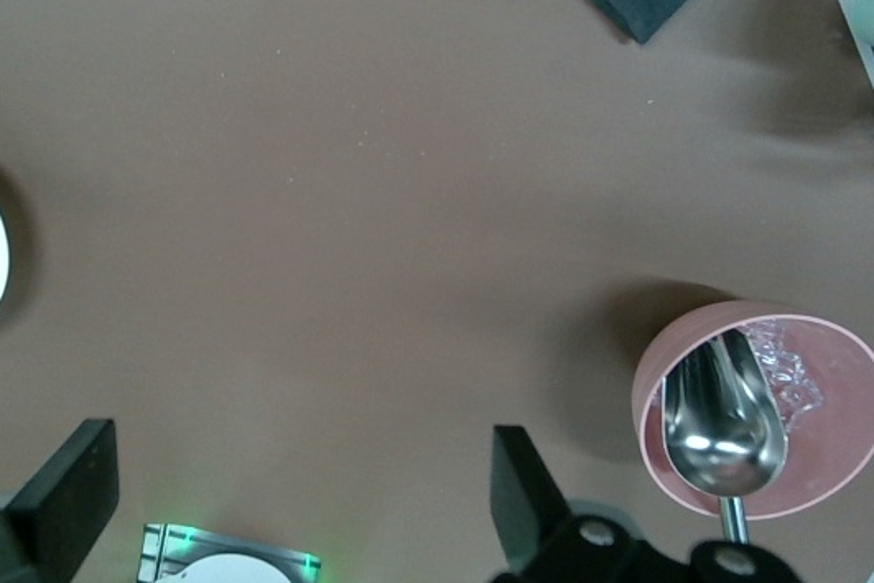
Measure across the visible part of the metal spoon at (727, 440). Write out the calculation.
Real size ≈ 9.7 cm
Edges: (674, 465), (779, 417)
Apparent size = √((779 − 674)² + (465 − 417)²) = 115 px
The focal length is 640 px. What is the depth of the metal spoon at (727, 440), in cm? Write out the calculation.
Depth = focal length × real size / apparent size = 640 × 9.7 / 115 = 54.0 cm
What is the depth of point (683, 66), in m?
0.53
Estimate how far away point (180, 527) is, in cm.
69.3
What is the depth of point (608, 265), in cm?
58.2
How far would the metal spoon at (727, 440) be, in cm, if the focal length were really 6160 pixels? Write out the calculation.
Depth = focal length × real size / apparent size = 6160 × 9.7 / 115 = 519.6 cm
